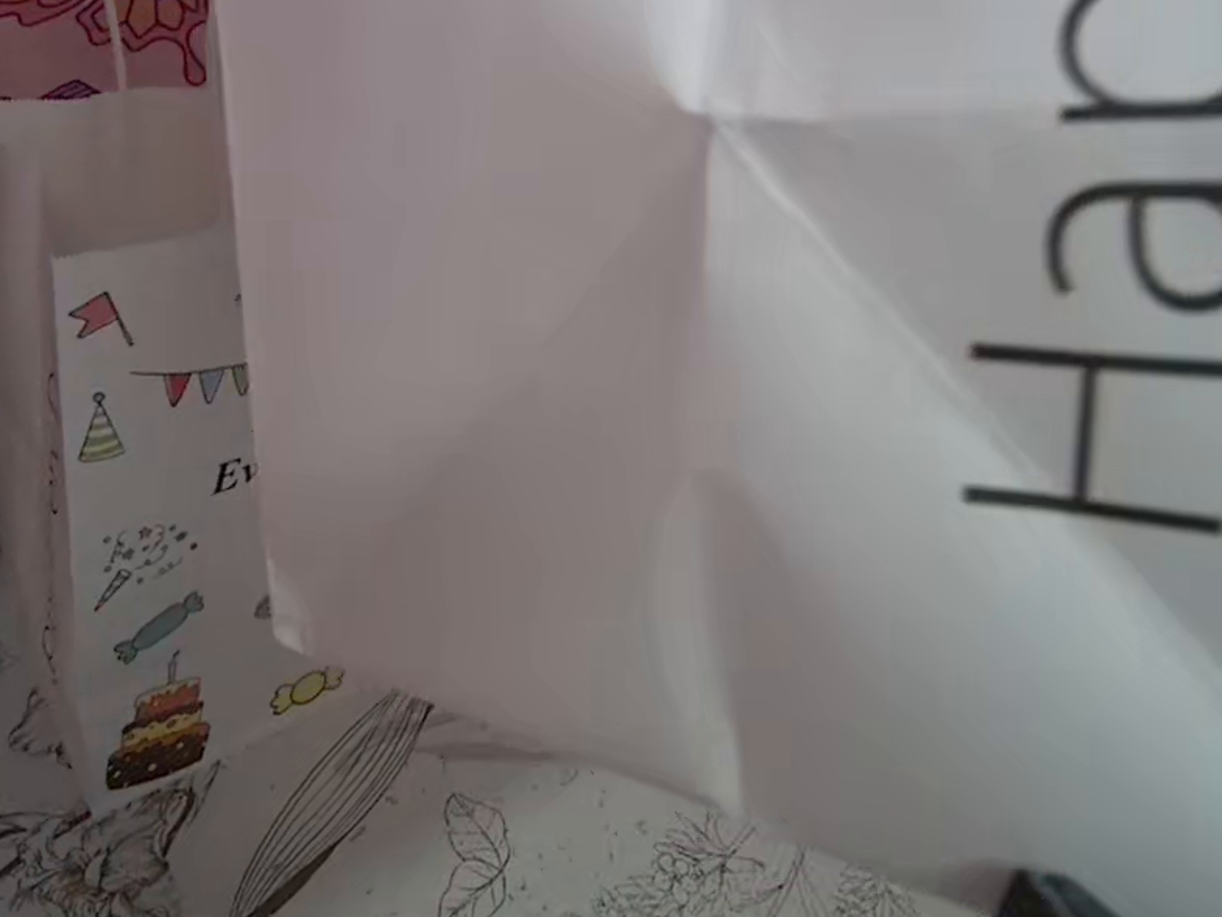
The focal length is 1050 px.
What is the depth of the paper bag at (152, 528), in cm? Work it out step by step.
Physical size: about 28.7 cm
Edge pixels: (61, 102), (202, 761)
Size in the image = sqrt((202 - 61)^2 + (761 - 102)^2) = 674 px
Distance from the camera = focal length * physical size / size in the image = 1050 * 28.7 / 674 = 44.7 cm
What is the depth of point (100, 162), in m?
0.463
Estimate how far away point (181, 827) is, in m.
0.477
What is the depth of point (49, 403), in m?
0.380
